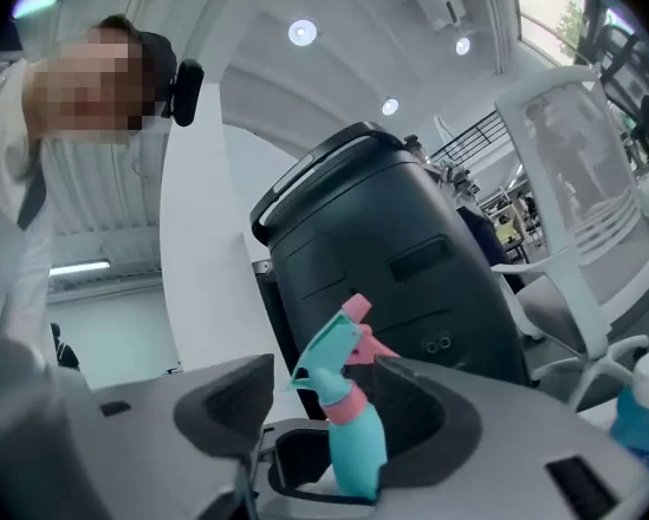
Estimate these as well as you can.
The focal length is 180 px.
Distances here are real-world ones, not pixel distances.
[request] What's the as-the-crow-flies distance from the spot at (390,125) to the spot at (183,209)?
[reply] 603.0 centimeters
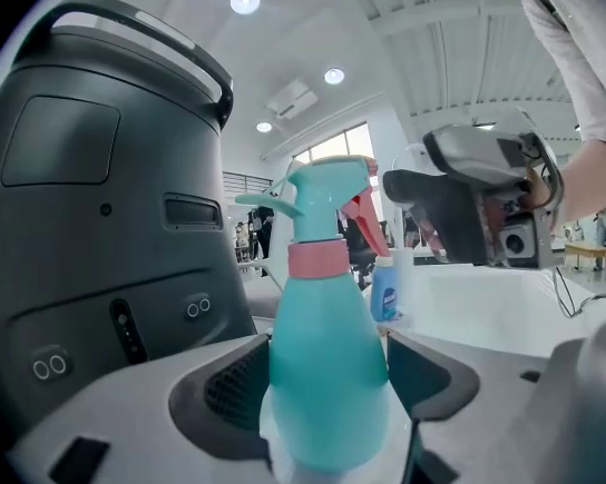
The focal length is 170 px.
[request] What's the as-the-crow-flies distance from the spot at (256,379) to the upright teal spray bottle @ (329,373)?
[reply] 3.5 centimeters
